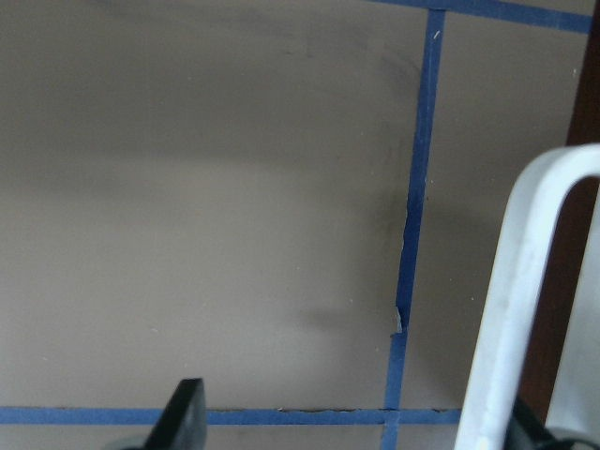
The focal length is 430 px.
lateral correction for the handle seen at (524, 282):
right: 45 millimeters
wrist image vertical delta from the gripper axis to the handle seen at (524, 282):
up: 49 millimeters
